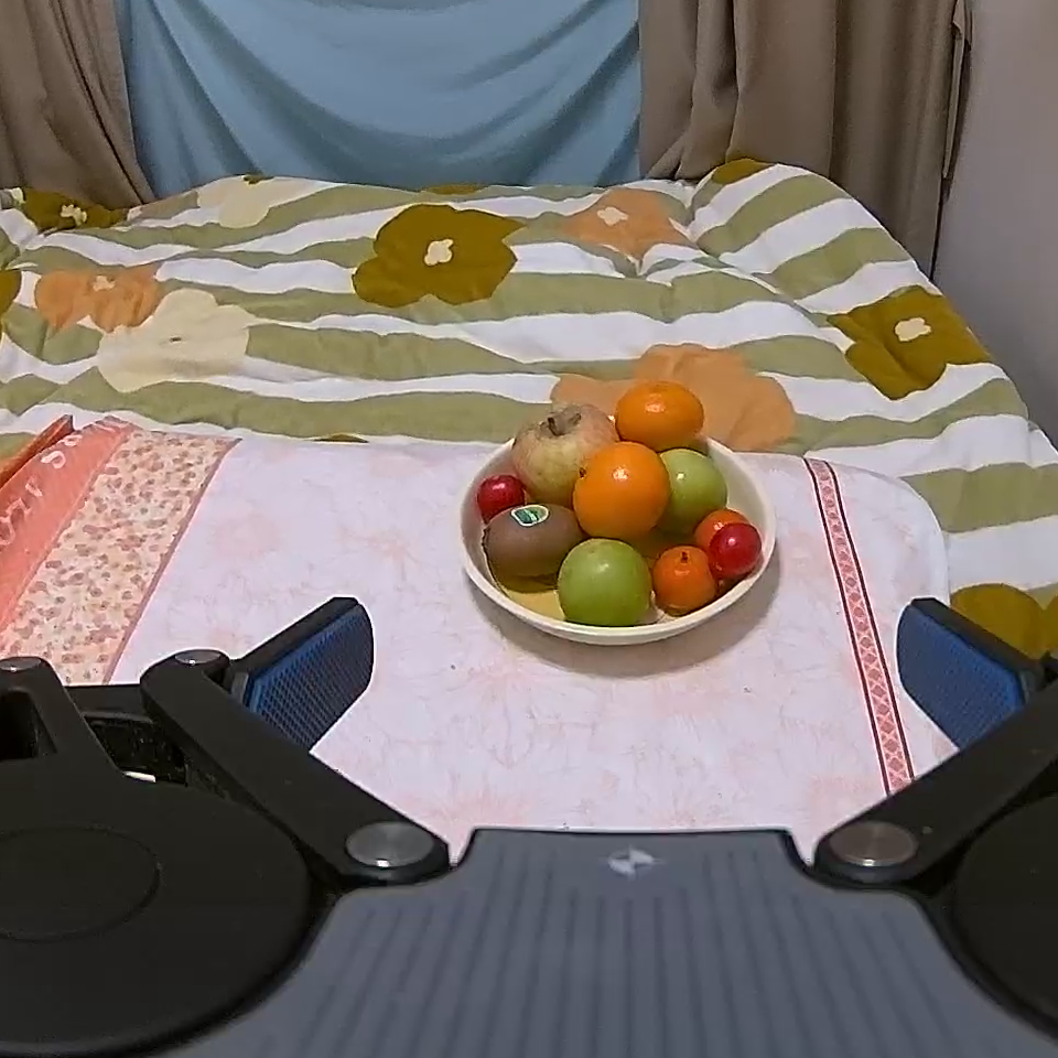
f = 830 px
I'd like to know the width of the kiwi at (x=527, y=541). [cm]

5.7 cm

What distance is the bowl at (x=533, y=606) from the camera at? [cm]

47.4 cm

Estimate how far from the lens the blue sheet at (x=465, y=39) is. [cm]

153.5 cm

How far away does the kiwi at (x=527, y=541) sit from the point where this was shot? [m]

0.474 m

